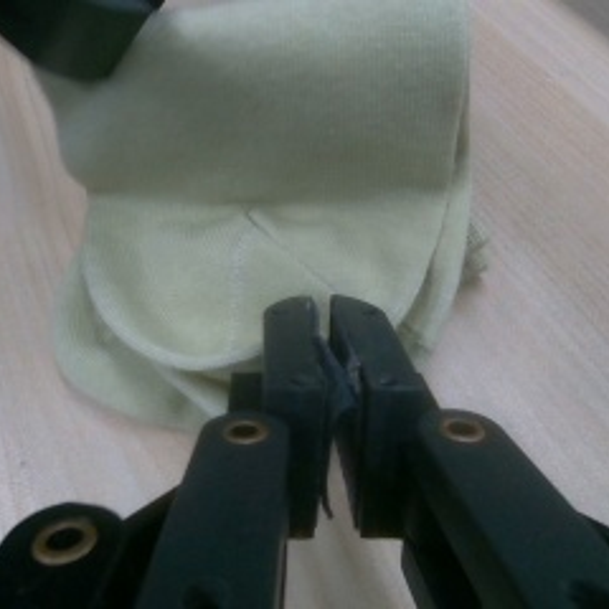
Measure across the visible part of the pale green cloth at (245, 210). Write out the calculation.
Actual size ≈ 7.7 cm
Opposite edges: (86, 221), (469, 196)
Apparent size = √((469 − 86)² + (221 − 196)²) = 384 px
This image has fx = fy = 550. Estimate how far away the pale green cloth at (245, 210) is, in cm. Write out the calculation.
Distance = focal length × actual size ÷ apparent size = 550 × 7.7 ÷ 384 = 11.0 cm
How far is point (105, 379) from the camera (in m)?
0.13
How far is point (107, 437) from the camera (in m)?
0.13
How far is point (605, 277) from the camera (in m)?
0.13
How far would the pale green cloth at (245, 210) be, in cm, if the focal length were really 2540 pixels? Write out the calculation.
Distance = focal length × actual size ÷ apparent size = 2540 × 7.7 ÷ 384 = 50.9 cm
